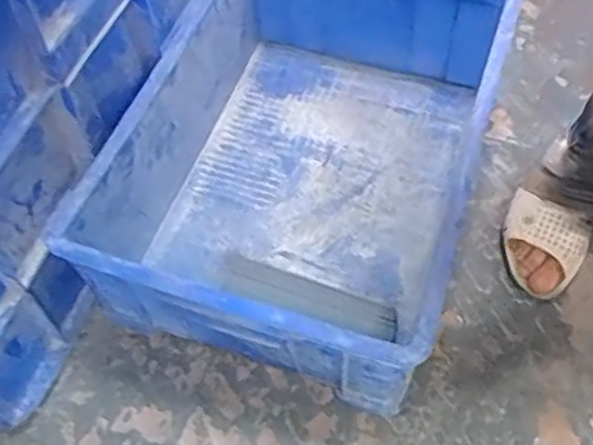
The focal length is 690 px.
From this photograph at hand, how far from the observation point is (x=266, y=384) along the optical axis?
722 millimetres

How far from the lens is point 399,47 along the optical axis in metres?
0.914

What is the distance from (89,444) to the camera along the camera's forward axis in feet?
2.307

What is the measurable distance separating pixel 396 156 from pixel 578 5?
382 mm

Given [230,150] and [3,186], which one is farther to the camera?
[230,150]

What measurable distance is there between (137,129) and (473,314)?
1.337 feet

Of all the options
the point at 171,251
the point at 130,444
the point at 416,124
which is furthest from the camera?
the point at 416,124

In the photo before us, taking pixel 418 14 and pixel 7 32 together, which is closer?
pixel 7 32

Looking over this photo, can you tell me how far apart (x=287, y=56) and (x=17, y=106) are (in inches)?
18.87

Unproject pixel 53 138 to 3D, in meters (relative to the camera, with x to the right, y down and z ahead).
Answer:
(-0.227, -0.079, 0.644)

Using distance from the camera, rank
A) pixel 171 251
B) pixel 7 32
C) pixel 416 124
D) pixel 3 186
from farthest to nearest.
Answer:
pixel 416 124
pixel 171 251
pixel 3 186
pixel 7 32

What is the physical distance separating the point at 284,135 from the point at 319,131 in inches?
1.80

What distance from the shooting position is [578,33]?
3.147ft

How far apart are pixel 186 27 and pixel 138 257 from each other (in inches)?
10.57

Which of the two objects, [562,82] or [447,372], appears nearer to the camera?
[447,372]

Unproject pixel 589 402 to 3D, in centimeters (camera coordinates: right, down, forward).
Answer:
(29.6, 18.1, 70.1)

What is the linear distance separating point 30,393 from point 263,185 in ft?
1.134

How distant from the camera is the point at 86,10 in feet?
1.909

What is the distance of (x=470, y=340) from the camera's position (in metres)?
0.738

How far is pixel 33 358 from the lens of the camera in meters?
0.717

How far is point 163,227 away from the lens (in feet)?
2.689

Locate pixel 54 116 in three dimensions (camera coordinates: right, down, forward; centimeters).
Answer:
(-22.1, -9.7, 62.8)

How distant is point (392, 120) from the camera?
2.933 ft
